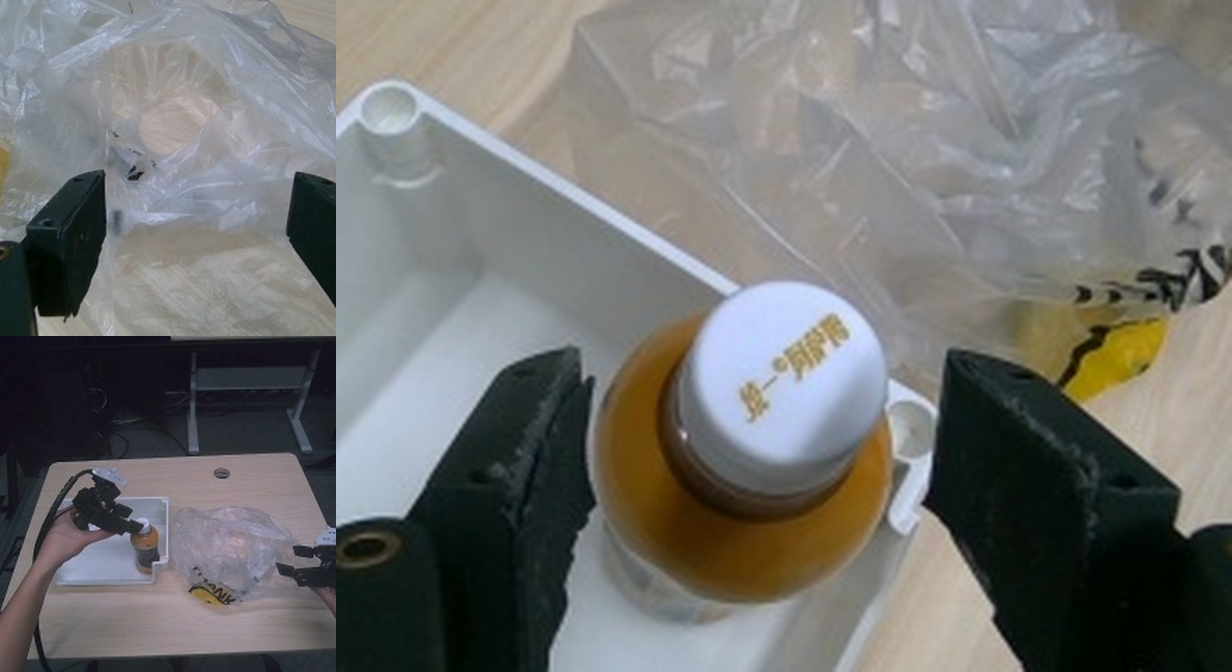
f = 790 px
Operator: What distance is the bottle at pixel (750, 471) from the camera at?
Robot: 11.4 centimetres
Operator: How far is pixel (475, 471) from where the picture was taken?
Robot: 7.1 centimetres
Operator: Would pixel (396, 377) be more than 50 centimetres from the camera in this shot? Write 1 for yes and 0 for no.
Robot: 0
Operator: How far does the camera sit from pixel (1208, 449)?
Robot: 31.7 centimetres
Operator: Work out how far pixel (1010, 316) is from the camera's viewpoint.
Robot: 27.0 centimetres
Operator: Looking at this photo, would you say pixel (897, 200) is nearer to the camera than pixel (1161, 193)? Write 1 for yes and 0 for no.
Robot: 1
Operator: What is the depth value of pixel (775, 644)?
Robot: 25.5 centimetres
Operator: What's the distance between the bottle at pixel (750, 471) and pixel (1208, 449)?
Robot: 26.3 centimetres
